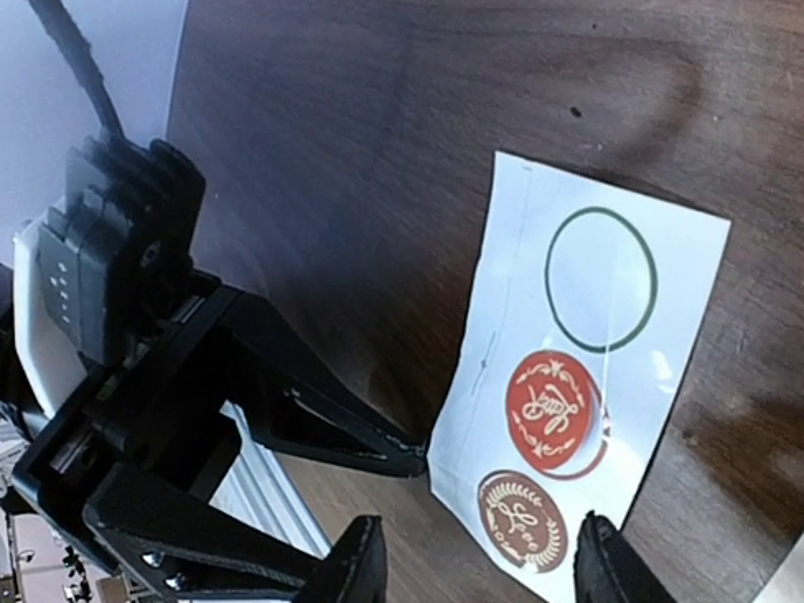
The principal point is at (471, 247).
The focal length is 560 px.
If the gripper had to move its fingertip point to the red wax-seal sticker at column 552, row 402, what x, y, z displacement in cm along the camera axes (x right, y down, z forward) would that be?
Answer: (1.9, -1.5, 4.4)
